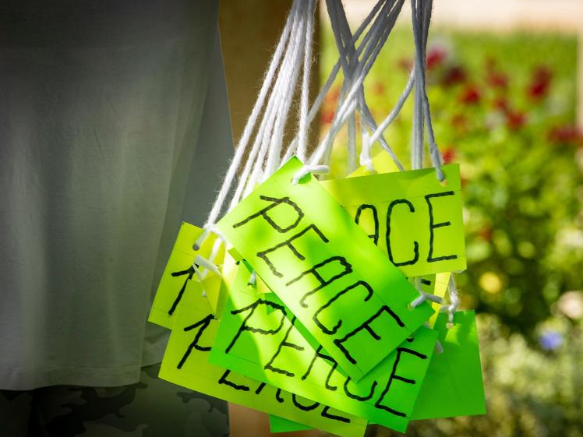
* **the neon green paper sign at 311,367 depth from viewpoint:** 56.4 in
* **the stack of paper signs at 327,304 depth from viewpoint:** 55.5 in
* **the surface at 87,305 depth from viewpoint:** 61.0 in
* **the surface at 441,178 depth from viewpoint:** 55.9 in
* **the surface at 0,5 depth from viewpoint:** 58.9 in
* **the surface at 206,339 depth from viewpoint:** 57.5 in
